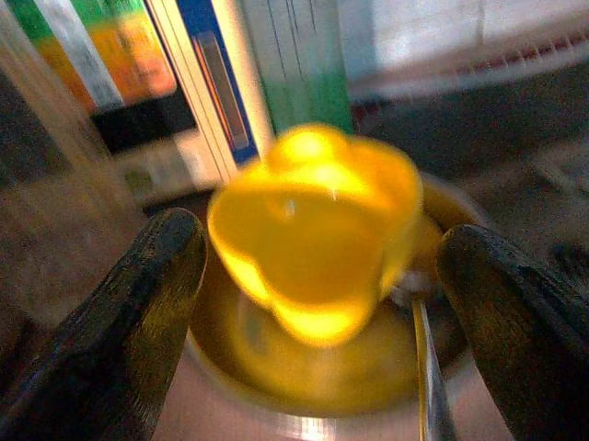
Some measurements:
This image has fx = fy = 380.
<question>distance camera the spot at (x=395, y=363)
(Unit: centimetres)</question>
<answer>17.9</answer>
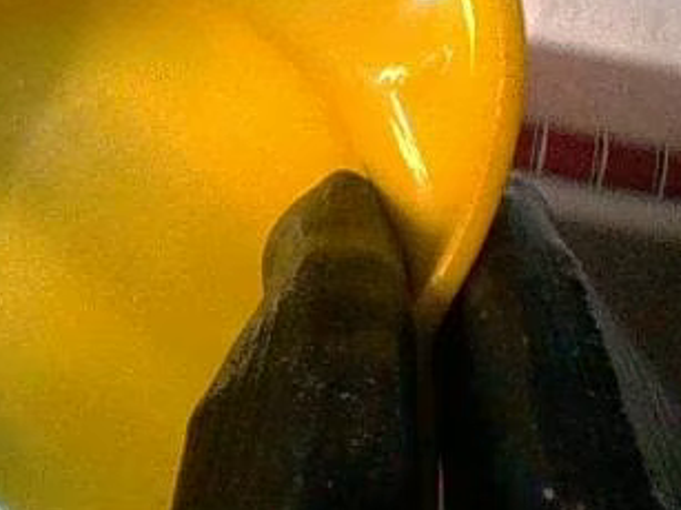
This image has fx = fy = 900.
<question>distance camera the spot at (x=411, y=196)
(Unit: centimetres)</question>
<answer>8.7</answer>
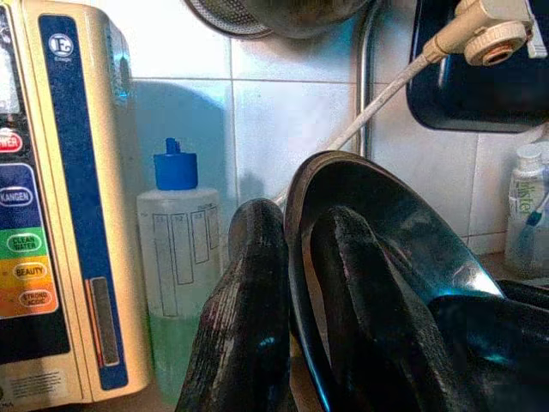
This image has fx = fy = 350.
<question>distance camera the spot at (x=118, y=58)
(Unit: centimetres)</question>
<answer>24.5</answer>
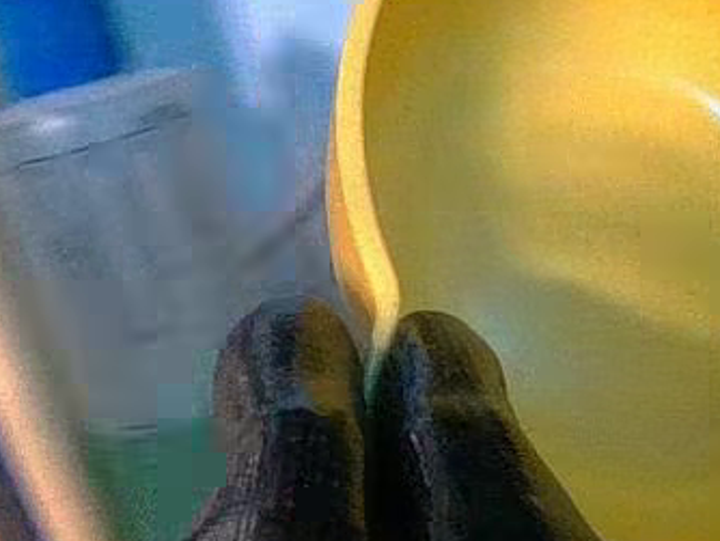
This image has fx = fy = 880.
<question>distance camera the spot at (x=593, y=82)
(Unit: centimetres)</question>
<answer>16.5</answer>
